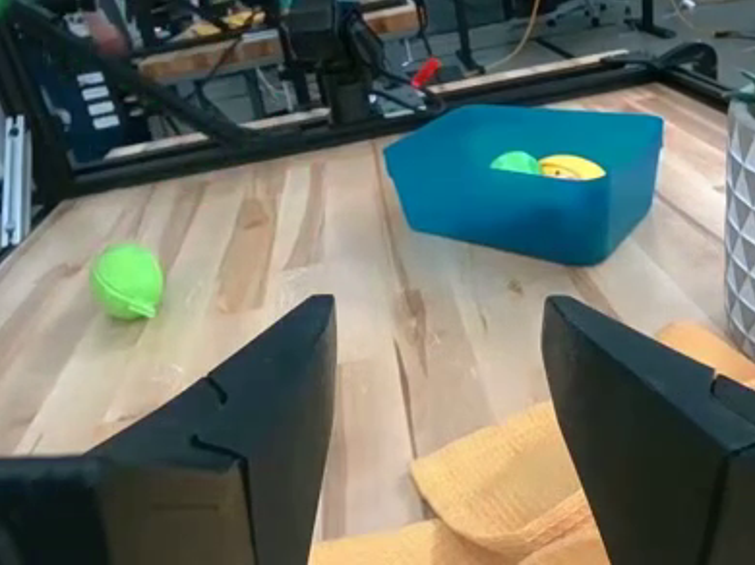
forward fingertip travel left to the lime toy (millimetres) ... 316
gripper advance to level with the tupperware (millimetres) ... 296
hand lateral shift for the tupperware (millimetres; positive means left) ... -73
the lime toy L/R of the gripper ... left
